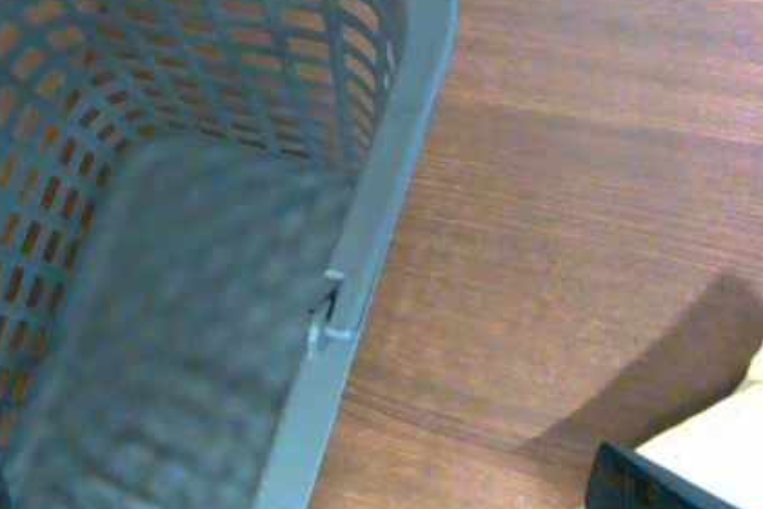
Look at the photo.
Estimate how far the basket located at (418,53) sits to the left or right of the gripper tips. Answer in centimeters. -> 4.3 cm right
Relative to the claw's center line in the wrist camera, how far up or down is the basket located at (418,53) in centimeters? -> 5.0 cm up
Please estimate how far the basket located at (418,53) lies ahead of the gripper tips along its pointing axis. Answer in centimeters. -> about 15.4 cm
